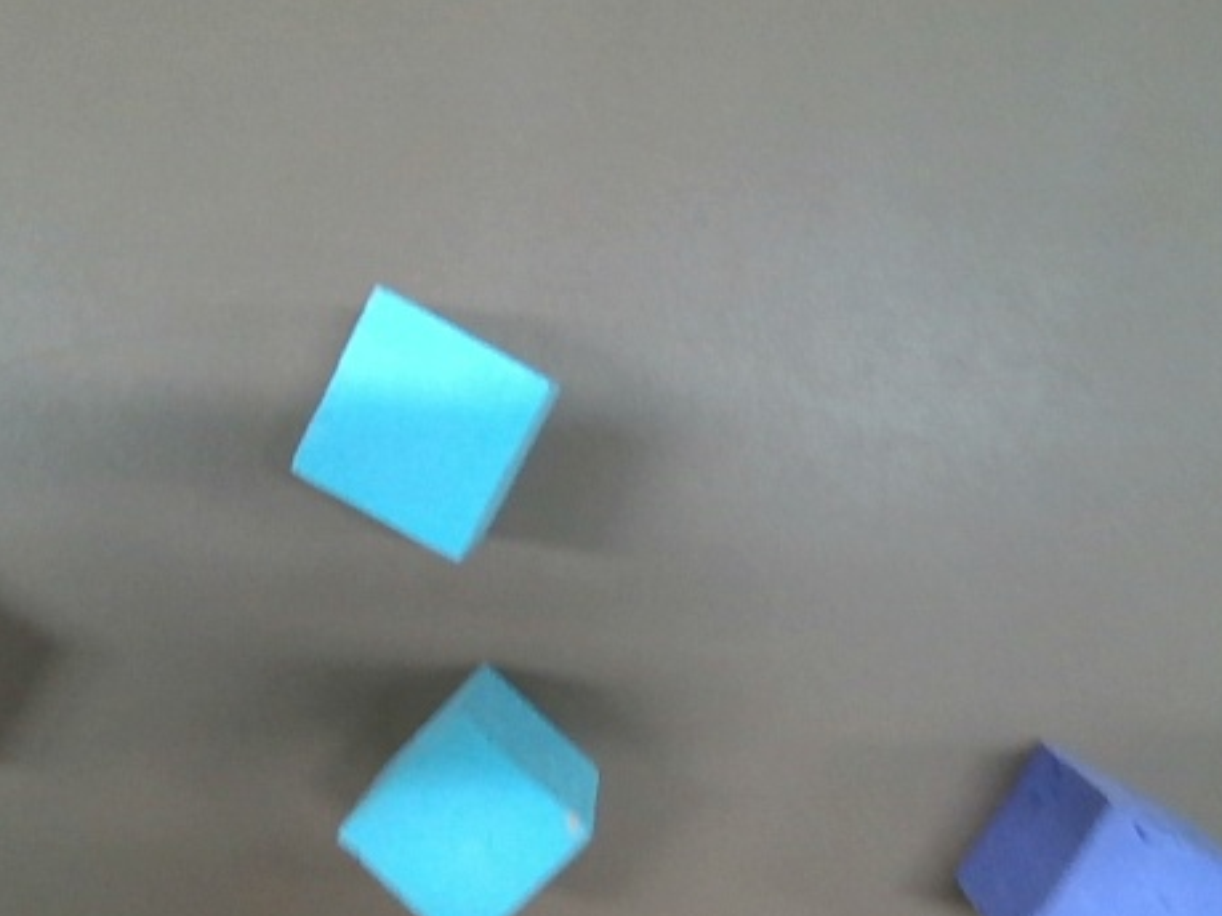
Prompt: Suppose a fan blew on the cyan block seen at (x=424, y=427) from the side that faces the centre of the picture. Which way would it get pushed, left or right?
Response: left

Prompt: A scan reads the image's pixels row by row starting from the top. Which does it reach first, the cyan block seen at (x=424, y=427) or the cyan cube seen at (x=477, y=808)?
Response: the cyan block

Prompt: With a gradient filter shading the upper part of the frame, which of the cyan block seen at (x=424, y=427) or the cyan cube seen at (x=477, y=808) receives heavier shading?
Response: the cyan block

